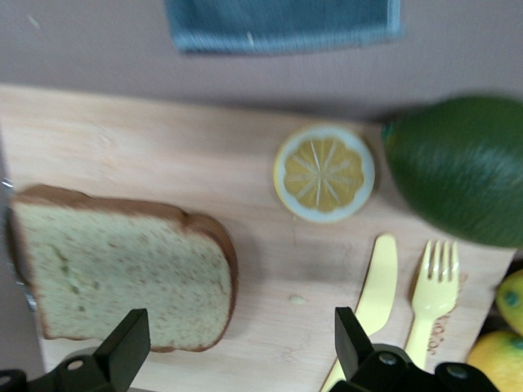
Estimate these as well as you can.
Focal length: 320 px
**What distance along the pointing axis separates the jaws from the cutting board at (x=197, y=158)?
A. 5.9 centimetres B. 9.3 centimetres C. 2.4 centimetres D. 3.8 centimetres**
D. 3.8 centimetres

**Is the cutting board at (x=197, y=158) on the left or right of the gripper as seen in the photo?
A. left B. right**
A. left

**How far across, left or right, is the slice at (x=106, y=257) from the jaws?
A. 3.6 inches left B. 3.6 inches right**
A. 3.6 inches left

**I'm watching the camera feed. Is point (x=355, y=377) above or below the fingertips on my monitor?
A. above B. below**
B. below

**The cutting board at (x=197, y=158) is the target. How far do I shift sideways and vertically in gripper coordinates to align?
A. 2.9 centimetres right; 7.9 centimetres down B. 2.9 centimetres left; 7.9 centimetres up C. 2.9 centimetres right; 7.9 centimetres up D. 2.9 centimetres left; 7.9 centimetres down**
B. 2.9 centimetres left; 7.9 centimetres up

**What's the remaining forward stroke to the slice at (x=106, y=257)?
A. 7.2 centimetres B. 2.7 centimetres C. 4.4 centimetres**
C. 4.4 centimetres

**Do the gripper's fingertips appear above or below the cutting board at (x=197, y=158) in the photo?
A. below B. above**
A. below

